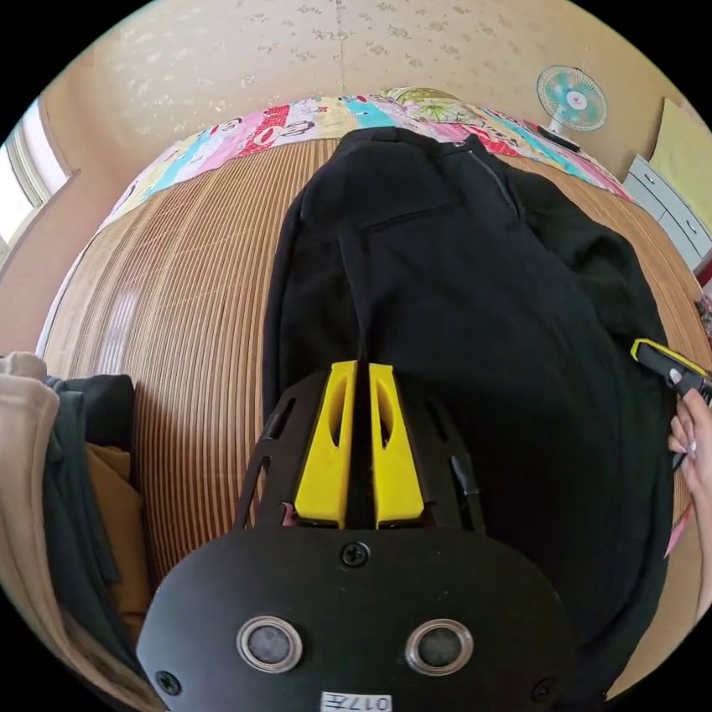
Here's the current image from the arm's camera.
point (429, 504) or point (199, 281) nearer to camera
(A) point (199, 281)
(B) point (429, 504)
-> (B) point (429, 504)
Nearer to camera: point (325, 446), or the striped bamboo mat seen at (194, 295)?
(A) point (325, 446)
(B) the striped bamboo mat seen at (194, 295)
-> (A) point (325, 446)
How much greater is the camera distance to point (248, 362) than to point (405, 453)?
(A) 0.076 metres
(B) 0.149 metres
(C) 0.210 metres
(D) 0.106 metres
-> (D) 0.106 metres
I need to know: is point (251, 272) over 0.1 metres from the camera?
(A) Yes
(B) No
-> (A) Yes
